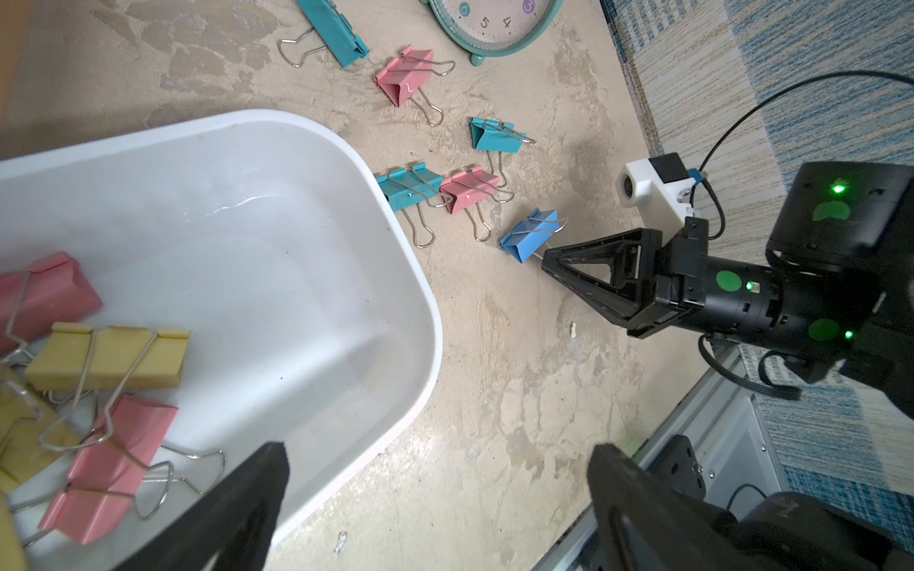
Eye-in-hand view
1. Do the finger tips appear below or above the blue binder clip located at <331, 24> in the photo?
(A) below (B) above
A
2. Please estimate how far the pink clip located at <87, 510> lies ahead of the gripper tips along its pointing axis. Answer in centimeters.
1.7cm
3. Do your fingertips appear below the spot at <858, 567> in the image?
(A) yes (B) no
B
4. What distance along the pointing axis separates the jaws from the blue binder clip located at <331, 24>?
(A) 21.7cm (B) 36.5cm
A
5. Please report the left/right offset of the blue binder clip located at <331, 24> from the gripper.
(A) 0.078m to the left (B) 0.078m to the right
A
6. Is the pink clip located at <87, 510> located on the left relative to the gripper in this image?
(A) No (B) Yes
B
